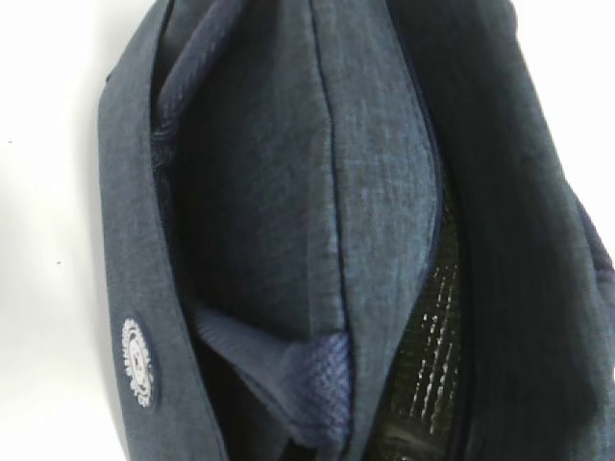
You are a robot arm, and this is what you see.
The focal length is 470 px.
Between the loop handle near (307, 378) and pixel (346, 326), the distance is 1.1 cm.
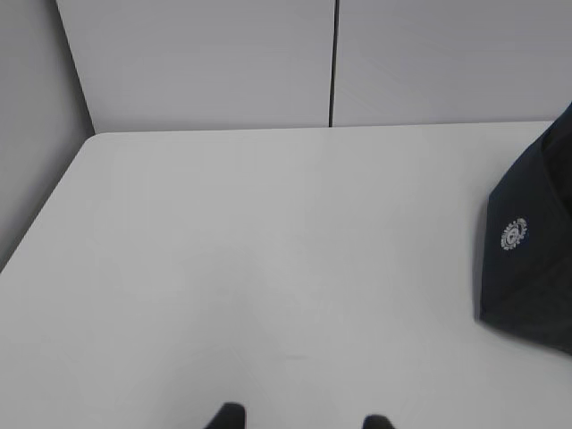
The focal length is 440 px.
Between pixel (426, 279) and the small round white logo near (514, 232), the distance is 8.8 cm.
